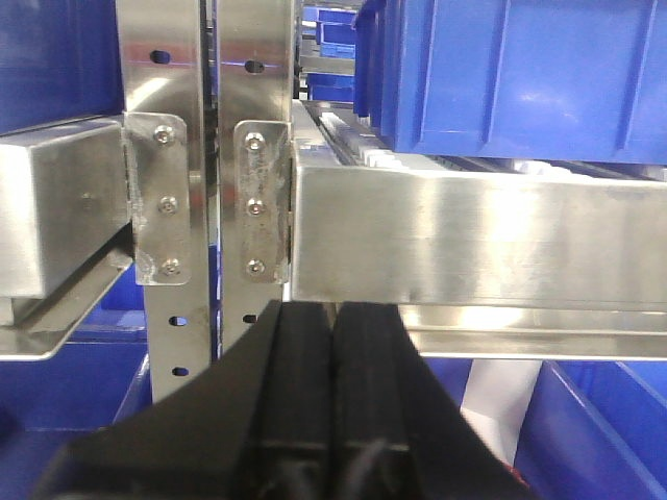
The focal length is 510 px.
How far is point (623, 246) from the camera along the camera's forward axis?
257 millimetres

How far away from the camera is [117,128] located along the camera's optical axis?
0.352 meters

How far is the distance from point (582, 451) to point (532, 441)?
83 mm

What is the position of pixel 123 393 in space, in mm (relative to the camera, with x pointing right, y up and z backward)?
(-324, -273, -850)

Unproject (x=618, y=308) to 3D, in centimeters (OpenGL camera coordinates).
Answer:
(14.2, -3.9, -24.7)

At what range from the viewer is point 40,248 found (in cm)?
24.6

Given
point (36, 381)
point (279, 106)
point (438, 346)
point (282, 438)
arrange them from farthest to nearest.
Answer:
point (36, 381), point (279, 106), point (438, 346), point (282, 438)

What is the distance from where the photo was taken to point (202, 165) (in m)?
0.329

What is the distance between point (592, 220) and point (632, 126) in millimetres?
301

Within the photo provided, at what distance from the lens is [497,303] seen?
249 millimetres

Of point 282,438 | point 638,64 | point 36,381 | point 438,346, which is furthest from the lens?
point 36,381

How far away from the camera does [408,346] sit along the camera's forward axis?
0.314 ft

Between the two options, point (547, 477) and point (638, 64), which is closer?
point (638, 64)

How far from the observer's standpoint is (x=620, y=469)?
0.743m

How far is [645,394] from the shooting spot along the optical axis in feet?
2.551

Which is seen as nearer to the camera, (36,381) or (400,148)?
(400,148)

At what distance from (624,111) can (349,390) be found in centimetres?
51.6

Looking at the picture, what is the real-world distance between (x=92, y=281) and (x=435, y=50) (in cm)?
32.0

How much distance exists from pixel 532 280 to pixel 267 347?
0.211m

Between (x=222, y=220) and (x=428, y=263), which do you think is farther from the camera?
(x=222, y=220)

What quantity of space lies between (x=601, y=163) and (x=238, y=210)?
388mm

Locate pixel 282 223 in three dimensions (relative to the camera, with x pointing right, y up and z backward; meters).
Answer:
(-0.028, 0.003, -0.379)

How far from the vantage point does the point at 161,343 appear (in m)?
0.415
